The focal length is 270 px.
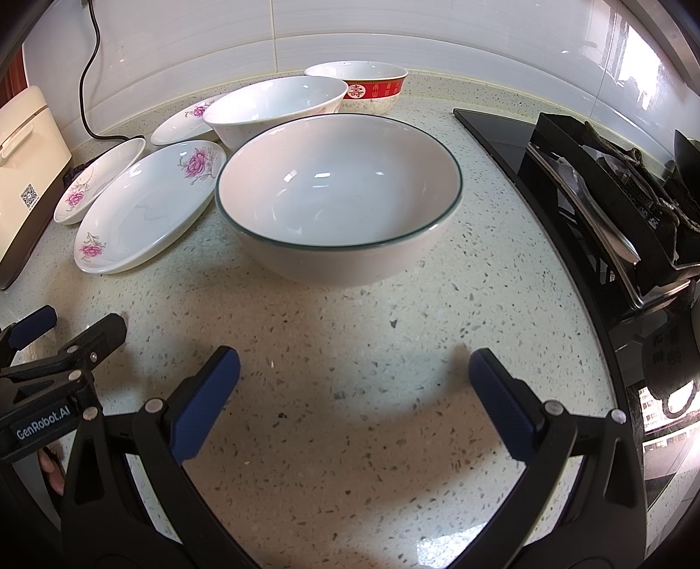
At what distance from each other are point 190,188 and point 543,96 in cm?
53.7

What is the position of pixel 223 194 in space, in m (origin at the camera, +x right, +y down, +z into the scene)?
(-0.053, -0.037, 0.100)

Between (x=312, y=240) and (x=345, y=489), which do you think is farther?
(x=312, y=240)

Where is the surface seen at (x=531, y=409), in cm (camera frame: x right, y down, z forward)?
(5.4, 3.8, 6.1)

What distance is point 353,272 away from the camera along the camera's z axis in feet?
0.290

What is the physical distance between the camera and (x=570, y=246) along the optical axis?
149 mm

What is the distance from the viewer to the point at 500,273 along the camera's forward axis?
14.3cm

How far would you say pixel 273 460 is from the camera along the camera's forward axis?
3.63 inches

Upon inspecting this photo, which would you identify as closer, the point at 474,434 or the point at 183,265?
the point at 474,434

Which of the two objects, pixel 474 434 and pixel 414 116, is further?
pixel 414 116

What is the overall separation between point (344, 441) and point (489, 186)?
21.0 cm

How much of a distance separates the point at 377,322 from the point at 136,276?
161mm

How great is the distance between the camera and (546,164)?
0.196 m

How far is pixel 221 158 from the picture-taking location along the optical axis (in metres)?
0.171

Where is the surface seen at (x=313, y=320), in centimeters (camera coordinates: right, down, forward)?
(-1.8, 1.7, 12.8)

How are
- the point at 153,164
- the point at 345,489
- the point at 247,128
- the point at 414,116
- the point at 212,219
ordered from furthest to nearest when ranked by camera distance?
1. the point at 414,116
2. the point at 153,164
3. the point at 212,219
4. the point at 247,128
5. the point at 345,489

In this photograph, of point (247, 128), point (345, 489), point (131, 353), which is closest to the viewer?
point (345, 489)

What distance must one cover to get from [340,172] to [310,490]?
0.165 m

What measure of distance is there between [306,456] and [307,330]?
5.9cm

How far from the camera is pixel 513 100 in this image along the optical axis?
29.6cm

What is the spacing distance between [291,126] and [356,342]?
12.1 cm

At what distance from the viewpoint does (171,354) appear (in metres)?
0.115

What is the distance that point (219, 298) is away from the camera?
0.441 ft
